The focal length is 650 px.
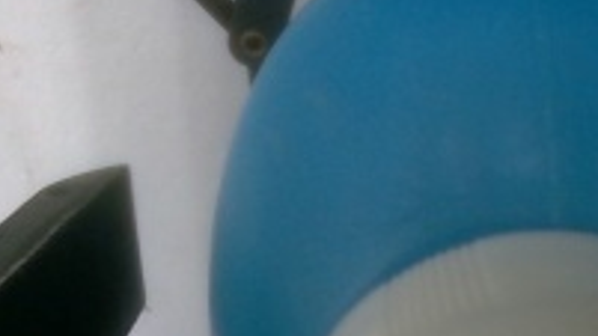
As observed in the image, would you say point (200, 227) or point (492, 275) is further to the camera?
point (200, 227)

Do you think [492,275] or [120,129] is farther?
[120,129]

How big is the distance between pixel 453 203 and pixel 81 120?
0.224 metres

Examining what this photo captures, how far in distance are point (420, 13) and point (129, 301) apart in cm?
7.1

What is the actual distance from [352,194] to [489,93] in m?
0.017

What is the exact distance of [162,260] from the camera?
0.894 ft

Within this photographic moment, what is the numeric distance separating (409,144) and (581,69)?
0.019 meters

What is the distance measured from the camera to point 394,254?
62 millimetres

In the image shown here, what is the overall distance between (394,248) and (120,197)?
0.057 metres

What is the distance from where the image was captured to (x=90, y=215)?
0.092m

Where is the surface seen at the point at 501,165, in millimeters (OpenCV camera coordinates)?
(20, 0, 61)

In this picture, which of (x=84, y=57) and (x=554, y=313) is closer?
(x=554, y=313)

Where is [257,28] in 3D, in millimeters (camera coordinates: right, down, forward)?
(-8, -26, 124)

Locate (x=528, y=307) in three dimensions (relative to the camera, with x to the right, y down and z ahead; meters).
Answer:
(0.018, 0.011, 0.048)

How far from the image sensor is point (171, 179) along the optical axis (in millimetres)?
263

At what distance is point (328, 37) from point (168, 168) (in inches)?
7.89

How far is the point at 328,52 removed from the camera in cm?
6.9

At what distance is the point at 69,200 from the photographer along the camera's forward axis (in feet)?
0.306

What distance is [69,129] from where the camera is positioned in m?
0.262

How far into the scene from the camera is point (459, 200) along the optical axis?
6.2 cm

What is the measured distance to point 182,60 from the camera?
0.818 feet
